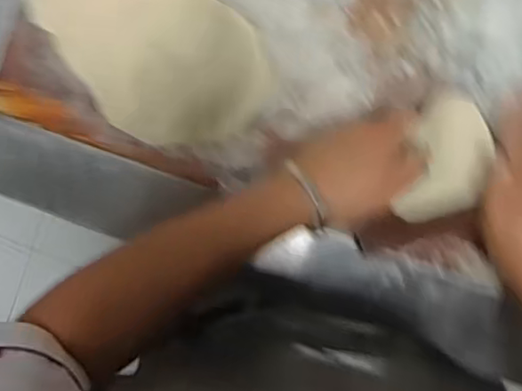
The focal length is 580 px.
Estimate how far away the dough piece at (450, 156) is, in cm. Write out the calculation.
Endpoints: (454, 90), (412, 223)
Physical size: about 11.5 cm
Size in the image = sqrt((454 - 412)^2 + (223 - 90)^2) = 139 px
Depth = focal length * physical size / size in the image = 580 * 11.5 / 139 = 48.0 cm
